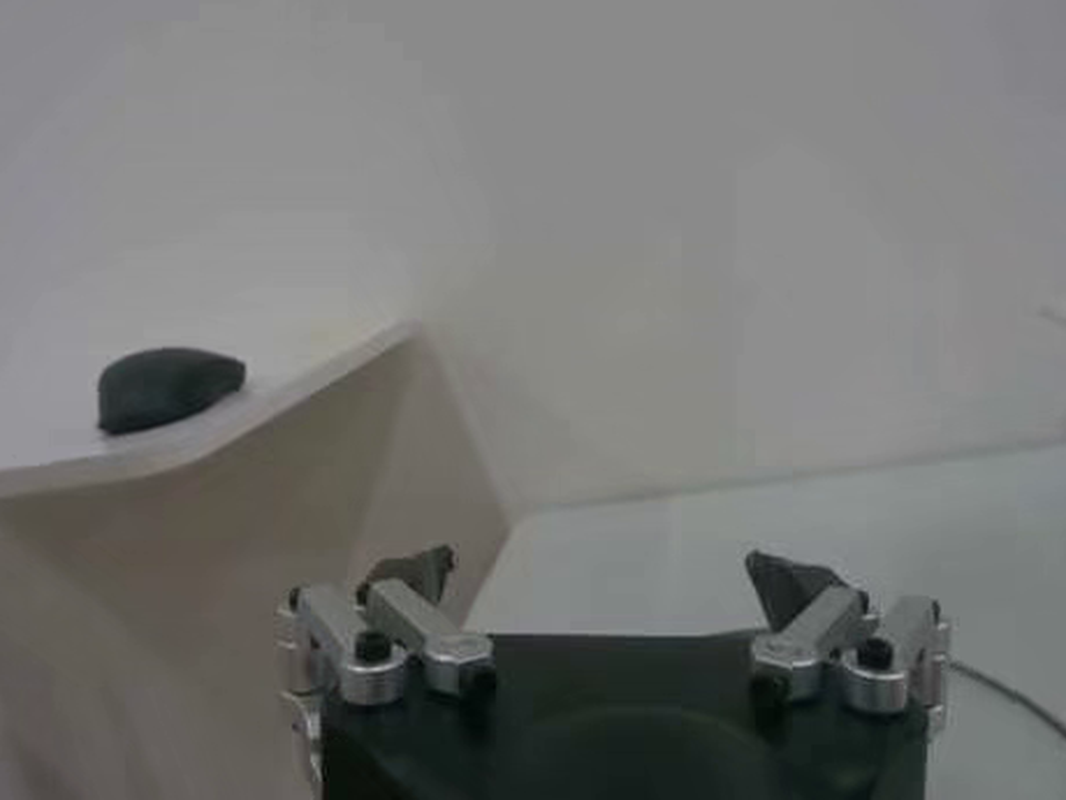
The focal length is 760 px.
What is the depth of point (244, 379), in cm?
51.0
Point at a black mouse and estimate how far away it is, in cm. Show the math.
Pixel: (161, 386)
Edges: (101, 400), (243, 365)
Span in the image = sqrt((243 - 101)**2 + (400 - 365)**2) = 146 px
Physical span ~ 8.9 cm
Depth = focal length * physical span / span in the image = 760 * 8.9 / 146 = 46.3 cm
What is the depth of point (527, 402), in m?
0.71
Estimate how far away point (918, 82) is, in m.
0.58
